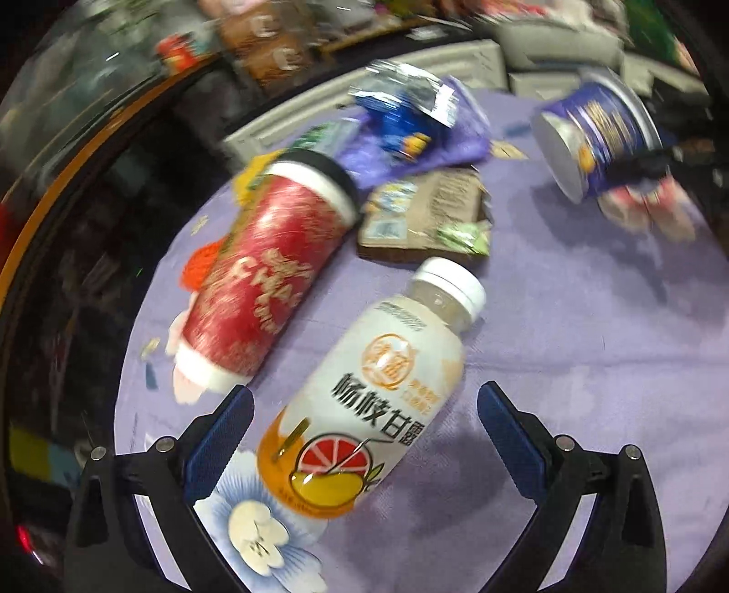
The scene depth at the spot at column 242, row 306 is 17 centimetres.
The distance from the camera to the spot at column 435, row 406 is 11 centimetres.
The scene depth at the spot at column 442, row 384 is 11 centimetres.
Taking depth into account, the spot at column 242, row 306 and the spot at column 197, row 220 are 35 centimetres apart.
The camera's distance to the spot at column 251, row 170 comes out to 34 centimetres.
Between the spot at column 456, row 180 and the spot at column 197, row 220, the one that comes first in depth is the spot at column 456, row 180.
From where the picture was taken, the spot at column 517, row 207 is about 18 centimetres away.
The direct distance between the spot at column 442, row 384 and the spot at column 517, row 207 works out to 15 centimetres.
